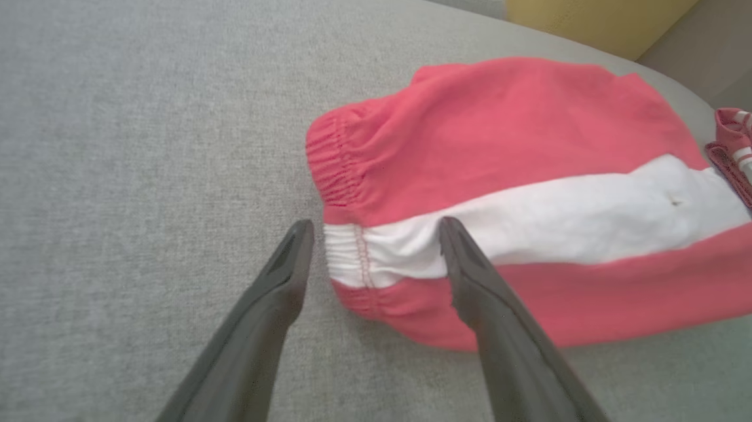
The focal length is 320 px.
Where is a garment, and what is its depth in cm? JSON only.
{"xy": [539, 148], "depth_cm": 12.1}
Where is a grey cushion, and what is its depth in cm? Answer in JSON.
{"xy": [154, 63], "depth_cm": 16.0}
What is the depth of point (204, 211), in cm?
12.6
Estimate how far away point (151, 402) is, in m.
0.09
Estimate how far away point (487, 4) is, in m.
0.54
